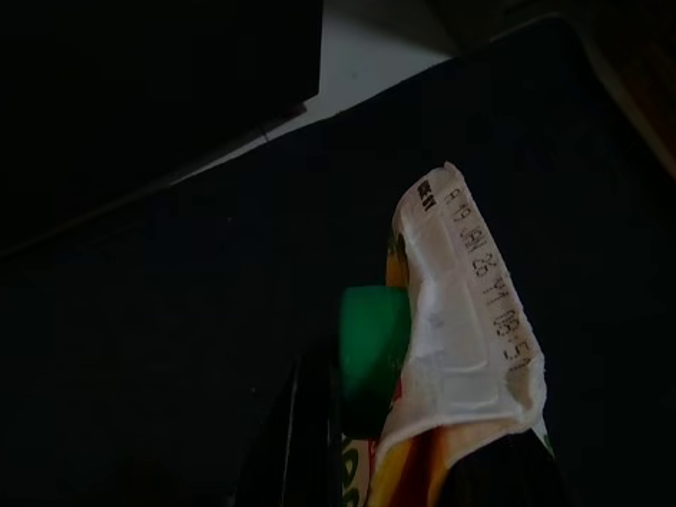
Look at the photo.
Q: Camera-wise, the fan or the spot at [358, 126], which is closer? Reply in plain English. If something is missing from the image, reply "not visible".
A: not visible
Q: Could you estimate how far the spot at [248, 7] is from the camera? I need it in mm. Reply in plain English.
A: It's about 507 mm away.
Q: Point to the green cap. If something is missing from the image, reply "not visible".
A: [374, 355]
